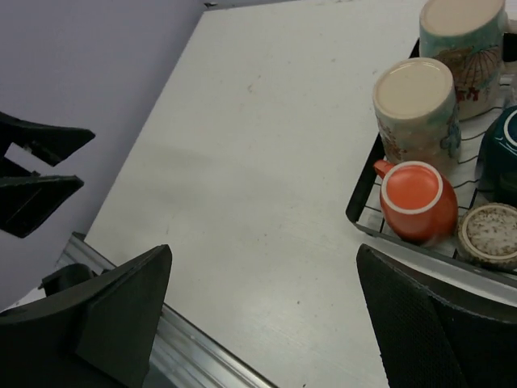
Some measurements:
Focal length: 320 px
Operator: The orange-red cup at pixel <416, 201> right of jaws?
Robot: yep
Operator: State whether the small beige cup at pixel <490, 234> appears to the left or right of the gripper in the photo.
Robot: right
